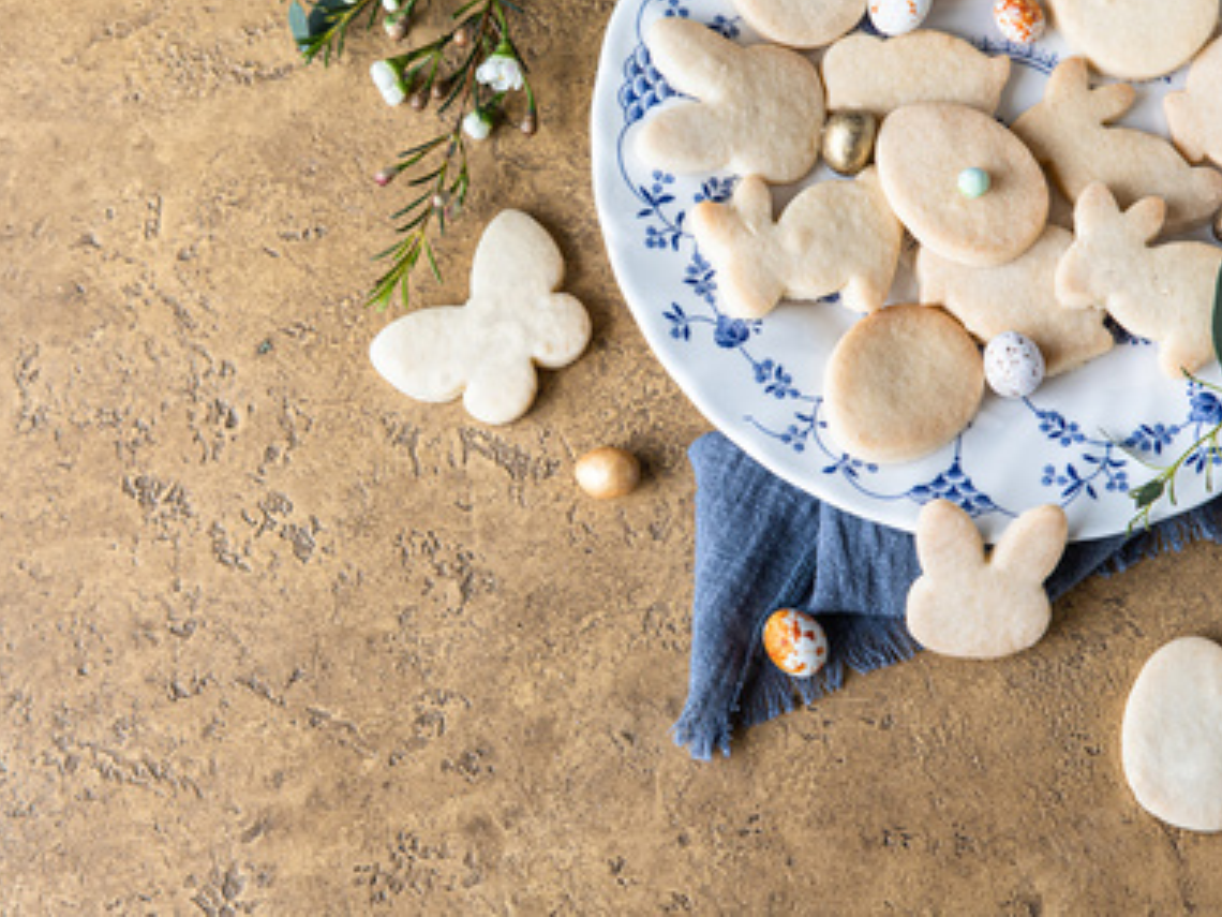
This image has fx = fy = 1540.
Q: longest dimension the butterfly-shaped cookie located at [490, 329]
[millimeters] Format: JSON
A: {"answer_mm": 70}
